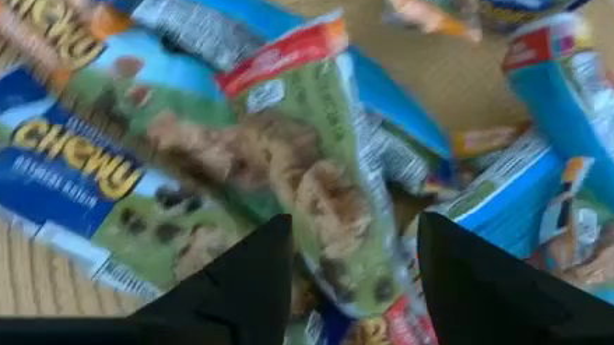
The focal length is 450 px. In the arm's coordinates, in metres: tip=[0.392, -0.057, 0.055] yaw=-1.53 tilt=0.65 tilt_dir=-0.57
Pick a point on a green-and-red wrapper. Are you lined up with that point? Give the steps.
Green-and-red wrapper: at (322, 166)
Spot straight below the gripper: (317, 235)
Gap right in the picture: about 0.000 m
Gap up in the picture: about 0.020 m
Picture right, in the arm's axes = (cos(yaw), sin(yaw)) = (cos(-1.53), sin(-1.53)) = (0.041, -0.999)
Picture up, in the arm's axes = (-sin(yaw), cos(yaw)) = (0.999, 0.041)
Move = gap right * picture right + gap up * picture up = 0.000 * (0.041, -0.999) + 0.020 * (0.999, 0.041) = (0.020, 0.001) m
Goal = tip + move = (0.392, -0.057) + (0.020, 0.001) = (0.412, -0.056) m
Length of the move = sqrt(0.020^2 + 0.001^2) = 0.02002 m
Lined up (within 0.02 m)? 0.02002 >= 0.02, so no
